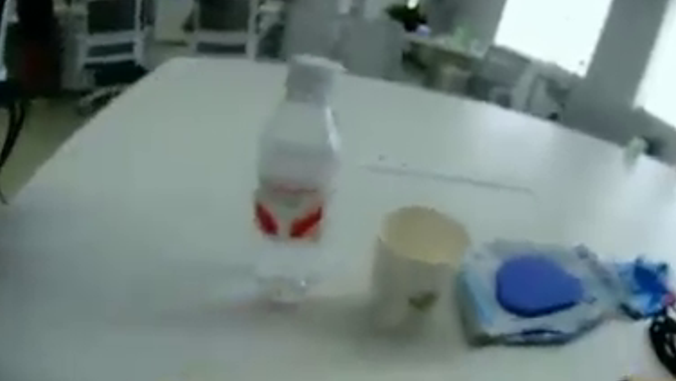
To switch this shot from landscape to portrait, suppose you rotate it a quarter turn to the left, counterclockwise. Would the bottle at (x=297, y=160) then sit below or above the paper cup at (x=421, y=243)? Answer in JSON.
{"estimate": "below"}

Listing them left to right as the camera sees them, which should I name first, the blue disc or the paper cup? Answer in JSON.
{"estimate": "the paper cup"}

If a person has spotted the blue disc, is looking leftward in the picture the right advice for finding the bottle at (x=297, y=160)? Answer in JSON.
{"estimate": "yes"}

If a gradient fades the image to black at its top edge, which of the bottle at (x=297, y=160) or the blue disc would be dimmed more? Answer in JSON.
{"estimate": "the bottle"}

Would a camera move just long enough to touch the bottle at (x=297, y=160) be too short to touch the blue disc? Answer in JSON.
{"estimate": "yes"}

